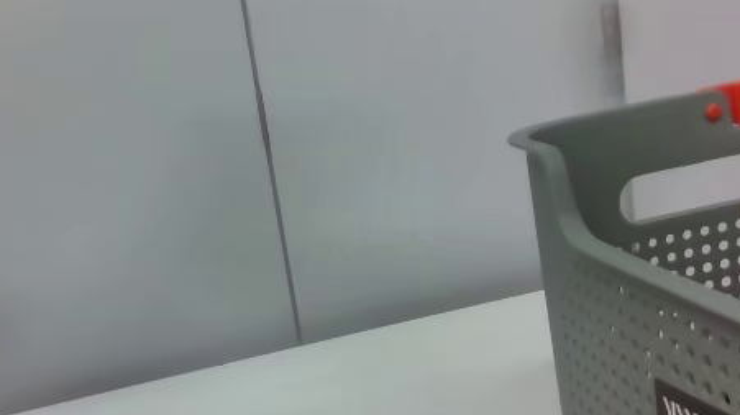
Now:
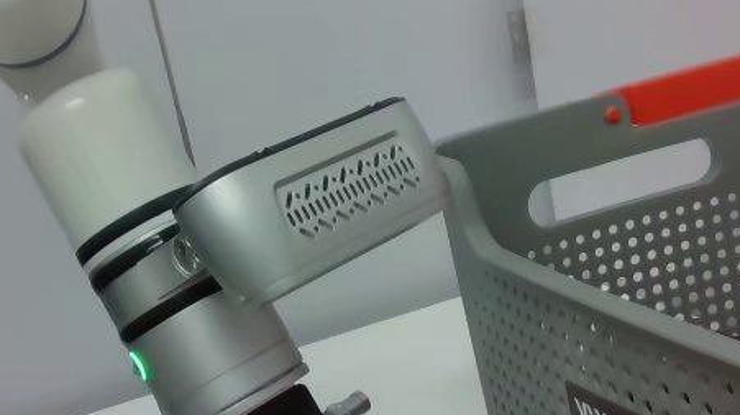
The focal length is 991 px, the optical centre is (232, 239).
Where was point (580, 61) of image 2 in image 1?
[674, 60]
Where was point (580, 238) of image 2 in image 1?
[670, 237]
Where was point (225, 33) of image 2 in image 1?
[311, 10]
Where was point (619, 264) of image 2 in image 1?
[708, 267]
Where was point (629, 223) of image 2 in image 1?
[721, 226]
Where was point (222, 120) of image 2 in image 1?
[301, 98]
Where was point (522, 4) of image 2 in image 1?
out of view
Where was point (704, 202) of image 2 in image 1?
out of view
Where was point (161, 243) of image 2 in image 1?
moved
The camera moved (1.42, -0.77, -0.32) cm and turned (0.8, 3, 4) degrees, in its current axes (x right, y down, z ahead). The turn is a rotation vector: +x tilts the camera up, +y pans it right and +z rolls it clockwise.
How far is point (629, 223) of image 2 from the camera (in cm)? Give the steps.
Match in image 1: (721, 226)
Lens distortion: small
Corrected for the turn = (721, 226) rotated by (-0.8, -3, -4) degrees = (656, 209)
Shift in x = 656 − 629 = 27 px
Pixels from centre = 656 − 232 = 424 px
Depth = (focal length × move right − pixels from centre × move ahead) ÷ shift = (991 × 1.42 − 424 × (-0.32)) ÷ 27 = (1407.22 − (-135.68)) ÷ 27 = 1542.9 ÷ 27 = 57.1 cm
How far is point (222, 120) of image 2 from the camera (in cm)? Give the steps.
Match in image 1: (301, 98)
Lens distortion: small
Corrected for the turn = (301, 98) rotated by (-0.8, -3, -4) degrees = (239, 110)
Shift in x = 239 − 222 = 17 px
Pixels from centre = 239 − 232 = 7 px
Depth = (focal length × move right − pixels from centre × move ahead) ÷ shift = (991 × 1.42 − 7 × (-0.32)) ÷ 17 = (1407.22 − (-2.24)) ÷ 17 = 1409.46 ÷ 17 = 82.9 cm
